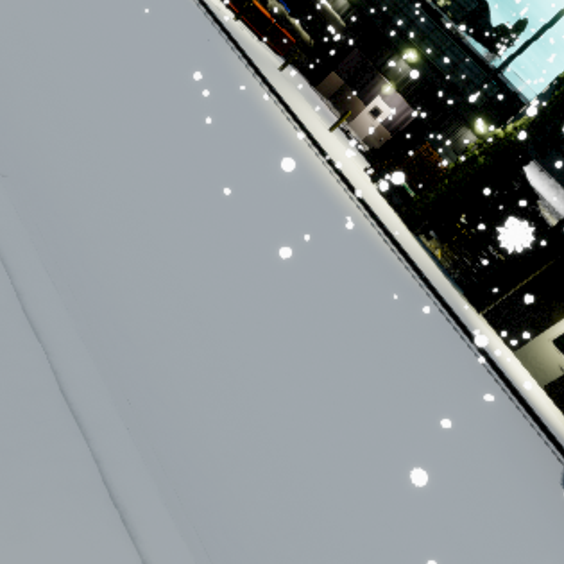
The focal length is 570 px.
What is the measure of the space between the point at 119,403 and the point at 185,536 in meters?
1.04

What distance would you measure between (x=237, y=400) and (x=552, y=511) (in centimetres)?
931

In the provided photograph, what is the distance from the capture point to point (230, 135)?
492 inches

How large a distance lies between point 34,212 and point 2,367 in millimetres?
2166

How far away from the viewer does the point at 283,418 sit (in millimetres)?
6056

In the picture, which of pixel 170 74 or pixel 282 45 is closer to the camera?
pixel 170 74

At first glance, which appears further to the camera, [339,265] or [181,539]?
[339,265]

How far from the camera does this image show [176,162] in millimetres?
8778

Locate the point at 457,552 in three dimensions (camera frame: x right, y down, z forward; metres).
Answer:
(2.12, 3.31, 7.16)

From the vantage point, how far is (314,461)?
5975mm

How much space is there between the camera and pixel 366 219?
18.7m

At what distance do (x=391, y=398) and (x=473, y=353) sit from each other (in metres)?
8.90

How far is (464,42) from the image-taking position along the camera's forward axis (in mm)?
31772

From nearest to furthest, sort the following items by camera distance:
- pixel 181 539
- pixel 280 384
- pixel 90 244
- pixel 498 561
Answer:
pixel 181 539 < pixel 90 244 < pixel 280 384 < pixel 498 561

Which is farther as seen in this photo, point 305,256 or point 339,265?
point 339,265

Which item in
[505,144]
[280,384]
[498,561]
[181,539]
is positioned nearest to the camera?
[181,539]

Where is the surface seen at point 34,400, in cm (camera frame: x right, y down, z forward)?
(-149, 71, 337)

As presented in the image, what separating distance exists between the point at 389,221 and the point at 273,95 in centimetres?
624

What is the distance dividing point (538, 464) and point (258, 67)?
1615 centimetres

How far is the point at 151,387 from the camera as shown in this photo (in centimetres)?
471

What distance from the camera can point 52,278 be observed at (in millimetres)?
4526

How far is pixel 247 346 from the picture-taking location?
6.52 metres

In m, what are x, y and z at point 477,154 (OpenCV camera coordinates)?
(7.25, -4.78, 21.93)
